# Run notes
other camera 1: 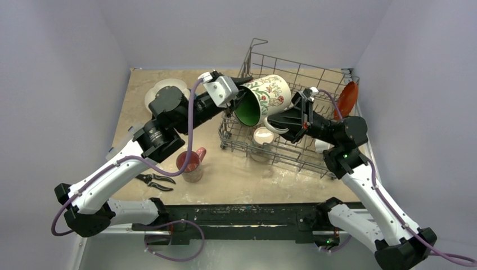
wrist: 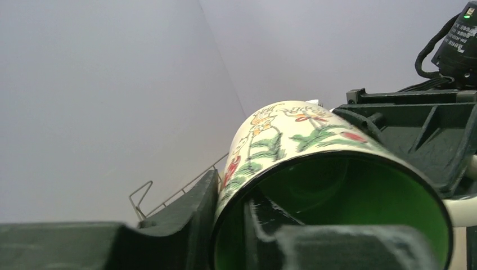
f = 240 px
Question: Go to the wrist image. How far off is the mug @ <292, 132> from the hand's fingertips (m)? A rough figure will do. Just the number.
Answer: 0.05

